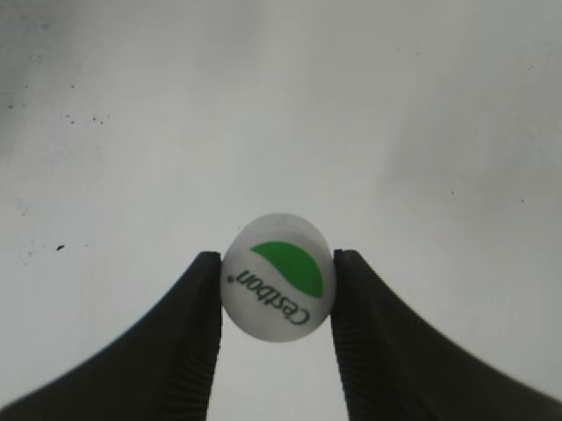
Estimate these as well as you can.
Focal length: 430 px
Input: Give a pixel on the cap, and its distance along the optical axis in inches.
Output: (277,277), 4.2 inches
